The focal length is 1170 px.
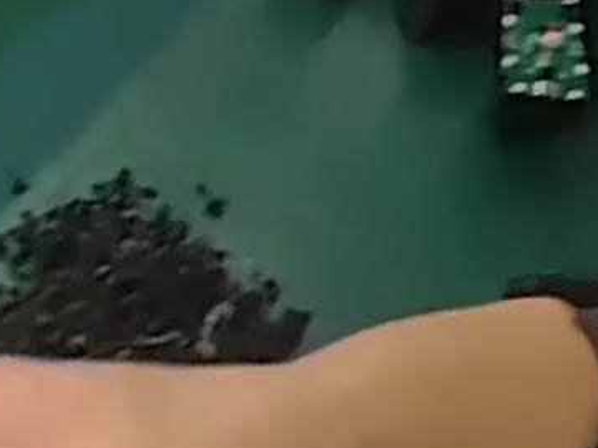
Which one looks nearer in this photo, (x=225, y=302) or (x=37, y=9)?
(x=225, y=302)

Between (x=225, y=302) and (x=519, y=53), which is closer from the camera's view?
(x=225, y=302)

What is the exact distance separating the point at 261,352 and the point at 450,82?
0.18m

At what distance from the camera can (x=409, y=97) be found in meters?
0.53

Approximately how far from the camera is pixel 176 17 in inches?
21.79

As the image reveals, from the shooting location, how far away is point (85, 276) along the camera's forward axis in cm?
40.4

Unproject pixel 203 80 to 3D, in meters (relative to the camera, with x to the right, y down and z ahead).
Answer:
(-0.045, -0.068, 0.549)

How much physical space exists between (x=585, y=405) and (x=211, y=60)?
289 mm

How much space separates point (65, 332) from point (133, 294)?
0.03 m

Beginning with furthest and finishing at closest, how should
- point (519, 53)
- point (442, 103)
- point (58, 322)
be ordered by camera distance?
point (442, 103) → point (519, 53) → point (58, 322)

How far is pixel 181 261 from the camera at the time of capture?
412 mm

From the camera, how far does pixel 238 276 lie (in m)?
0.42

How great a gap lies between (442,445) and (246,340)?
0.411 ft

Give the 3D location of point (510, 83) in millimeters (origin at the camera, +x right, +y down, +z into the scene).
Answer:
(82, -55, 465)

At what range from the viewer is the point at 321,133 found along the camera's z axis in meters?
0.55

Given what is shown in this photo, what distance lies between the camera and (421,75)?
0.53 meters

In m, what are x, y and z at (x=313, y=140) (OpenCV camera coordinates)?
(0.006, -0.039, 0.549)

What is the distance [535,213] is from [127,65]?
206 millimetres

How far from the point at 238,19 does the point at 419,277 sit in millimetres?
158

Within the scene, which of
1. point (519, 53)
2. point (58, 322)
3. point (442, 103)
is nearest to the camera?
point (58, 322)

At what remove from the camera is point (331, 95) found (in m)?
0.53

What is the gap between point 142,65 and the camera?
555 millimetres

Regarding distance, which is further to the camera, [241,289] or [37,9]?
[37,9]
